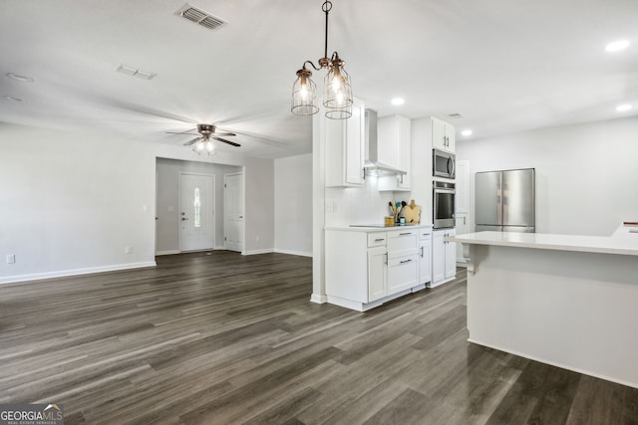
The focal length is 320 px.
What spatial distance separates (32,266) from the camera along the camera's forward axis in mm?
5188

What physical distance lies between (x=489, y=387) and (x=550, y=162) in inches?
183

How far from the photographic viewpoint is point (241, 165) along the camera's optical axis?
7938 mm

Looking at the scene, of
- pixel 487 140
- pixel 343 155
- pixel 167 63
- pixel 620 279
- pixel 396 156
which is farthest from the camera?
pixel 487 140

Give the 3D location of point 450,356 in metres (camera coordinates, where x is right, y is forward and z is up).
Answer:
(1.00, 2.45, -1.10)

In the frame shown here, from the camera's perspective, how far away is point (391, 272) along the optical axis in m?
3.83

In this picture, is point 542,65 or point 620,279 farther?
point 542,65

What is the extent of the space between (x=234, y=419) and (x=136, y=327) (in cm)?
189

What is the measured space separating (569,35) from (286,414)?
3324 mm

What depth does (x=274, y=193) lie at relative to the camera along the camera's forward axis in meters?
8.62

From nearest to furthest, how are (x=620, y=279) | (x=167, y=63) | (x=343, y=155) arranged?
1. (x=620, y=279)
2. (x=167, y=63)
3. (x=343, y=155)

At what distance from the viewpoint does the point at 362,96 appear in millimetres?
3787

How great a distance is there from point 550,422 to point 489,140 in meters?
5.29

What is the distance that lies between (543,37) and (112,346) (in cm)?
427

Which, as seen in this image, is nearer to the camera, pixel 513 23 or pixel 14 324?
pixel 513 23

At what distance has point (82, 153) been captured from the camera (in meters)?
5.60

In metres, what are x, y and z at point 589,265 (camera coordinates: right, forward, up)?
(1.88, 2.23, -0.37)

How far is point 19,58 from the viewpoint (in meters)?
2.81

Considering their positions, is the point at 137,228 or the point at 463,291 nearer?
the point at 463,291

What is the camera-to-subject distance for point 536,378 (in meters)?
2.15

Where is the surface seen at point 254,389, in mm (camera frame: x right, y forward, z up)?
(-401, 2000, -1106)

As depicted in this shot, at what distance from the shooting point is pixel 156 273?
5691mm

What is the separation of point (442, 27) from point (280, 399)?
2.76 metres
